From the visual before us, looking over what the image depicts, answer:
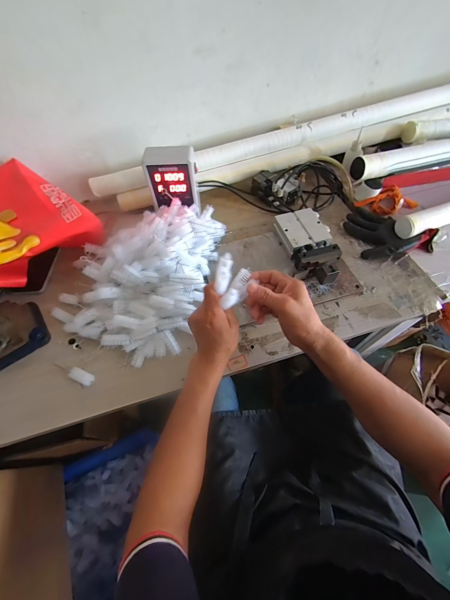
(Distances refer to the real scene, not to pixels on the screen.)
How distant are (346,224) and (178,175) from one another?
0.440 m

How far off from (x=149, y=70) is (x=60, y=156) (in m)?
0.309

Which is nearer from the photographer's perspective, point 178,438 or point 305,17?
point 178,438

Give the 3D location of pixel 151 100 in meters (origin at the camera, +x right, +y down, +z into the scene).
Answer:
(-0.181, -0.491, 0.606)

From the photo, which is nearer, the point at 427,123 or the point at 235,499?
the point at 235,499

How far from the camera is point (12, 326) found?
0.493 m

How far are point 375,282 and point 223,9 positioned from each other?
66.1cm

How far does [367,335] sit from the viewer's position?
676 mm

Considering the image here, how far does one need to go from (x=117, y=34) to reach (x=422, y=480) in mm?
949

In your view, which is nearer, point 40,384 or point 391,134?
point 40,384

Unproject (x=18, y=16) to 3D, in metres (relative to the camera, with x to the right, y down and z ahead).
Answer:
(-0.393, -0.539, 0.469)

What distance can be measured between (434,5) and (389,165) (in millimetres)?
448

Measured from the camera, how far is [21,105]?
0.558 m

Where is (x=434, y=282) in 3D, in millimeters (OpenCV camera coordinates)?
(456, -38, 535)

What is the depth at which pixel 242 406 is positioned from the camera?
112.1 cm

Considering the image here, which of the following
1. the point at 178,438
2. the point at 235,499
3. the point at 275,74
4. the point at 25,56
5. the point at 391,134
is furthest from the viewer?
the point at 391,134

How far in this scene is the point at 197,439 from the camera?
1.157ft

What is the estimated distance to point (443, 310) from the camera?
1.054 metres

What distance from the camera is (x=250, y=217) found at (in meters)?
0.702

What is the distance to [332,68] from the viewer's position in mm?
658

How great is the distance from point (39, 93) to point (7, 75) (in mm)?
54

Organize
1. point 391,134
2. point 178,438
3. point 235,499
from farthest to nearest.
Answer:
point 391,134 > point 235,499 > point 178,438

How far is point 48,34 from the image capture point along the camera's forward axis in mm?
496
